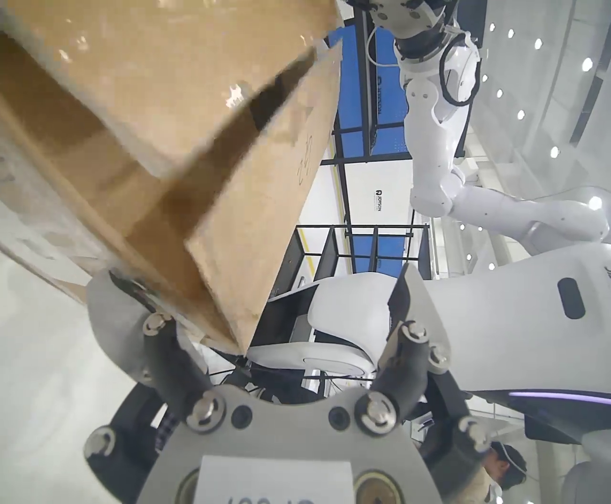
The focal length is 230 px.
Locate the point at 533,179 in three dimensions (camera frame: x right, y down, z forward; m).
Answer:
(4.371, -1.397, 3.816)

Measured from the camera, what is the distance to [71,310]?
0.653ft

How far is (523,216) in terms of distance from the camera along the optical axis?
17.03 inches

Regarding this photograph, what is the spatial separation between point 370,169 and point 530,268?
123.33 inches

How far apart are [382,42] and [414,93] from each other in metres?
2.63

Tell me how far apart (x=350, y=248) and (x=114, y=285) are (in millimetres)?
3613

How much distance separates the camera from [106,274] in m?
0.08

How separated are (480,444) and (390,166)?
351.8 centimetres

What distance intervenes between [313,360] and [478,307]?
362 millimetres

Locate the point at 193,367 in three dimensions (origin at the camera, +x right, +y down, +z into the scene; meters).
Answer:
(-0.031, 0.035, 0.071)

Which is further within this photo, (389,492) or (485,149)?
(485,149)

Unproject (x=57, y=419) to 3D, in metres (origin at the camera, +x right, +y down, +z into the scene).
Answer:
(-0.212, 0.148, 0.183)

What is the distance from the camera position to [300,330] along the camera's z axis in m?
0.80

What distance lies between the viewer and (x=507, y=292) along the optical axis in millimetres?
362

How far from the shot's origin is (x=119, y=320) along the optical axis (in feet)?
0.25

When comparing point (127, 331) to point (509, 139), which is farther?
point (509, 139)

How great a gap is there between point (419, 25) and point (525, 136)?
19.281ft

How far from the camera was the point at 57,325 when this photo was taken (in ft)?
0.62

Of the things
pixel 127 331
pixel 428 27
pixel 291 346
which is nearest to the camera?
pixel 127 331

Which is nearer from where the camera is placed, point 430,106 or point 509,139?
point 430,106

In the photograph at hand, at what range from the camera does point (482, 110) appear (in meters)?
4.45

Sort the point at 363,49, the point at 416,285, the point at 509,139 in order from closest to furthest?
the point at 416,285 < the point at 363,49 < the point at 509,139

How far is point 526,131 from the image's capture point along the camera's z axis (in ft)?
12.52
